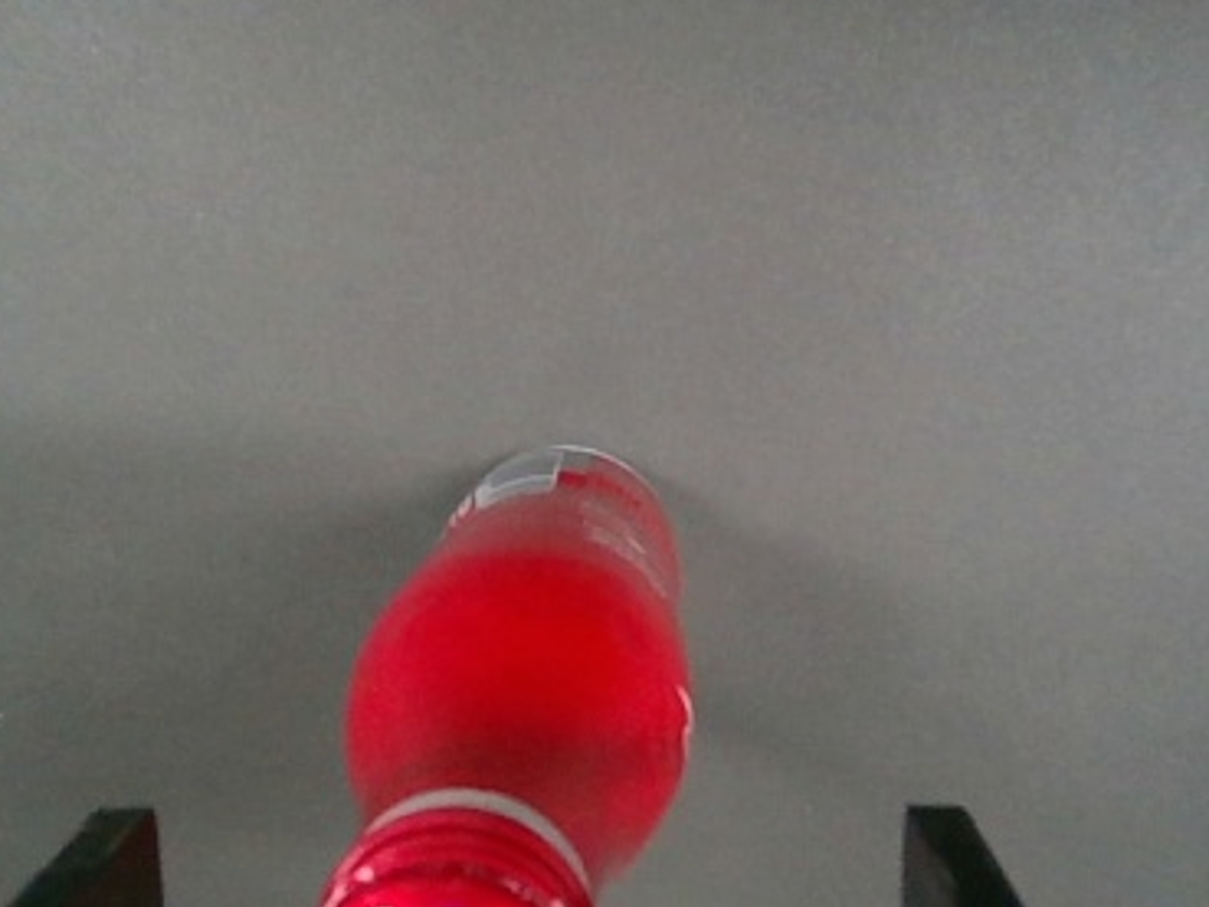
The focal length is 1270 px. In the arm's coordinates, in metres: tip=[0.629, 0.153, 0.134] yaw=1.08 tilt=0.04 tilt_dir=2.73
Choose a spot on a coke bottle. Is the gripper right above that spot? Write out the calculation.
Coke bottle: pixel (509, 758)
Spot straight below the gripper: (519, 831)
Gap right in the picture: about -0.001 m
Gap up in the picture: about 0.010 m
Picture right, in the arm's axes = (cos(yaw), sin(yaw)) = (cos(1.08), sin(1.08)) = (0.471, 0.882)
Picture up, in the arm's axes = (-sin(yaw), cos(yaw)) = (-0.882, 0.471)
Move = gap right * picture right + gap up * picture up = -0.001 * (0.471, 0.882) + 0.010 * (-0.882, 0.471) = (-0.009, 0.004) m
New position = tip + move = (0.629, 0.153) + (-0.009, 0.004) = (0.620, 0.157) m
Length of the move = sqrt((-0.009)^2 + 0.004^2) = 0.010 m
Lined up (within 0.02 m)? 0.010 < 0.02, so yes
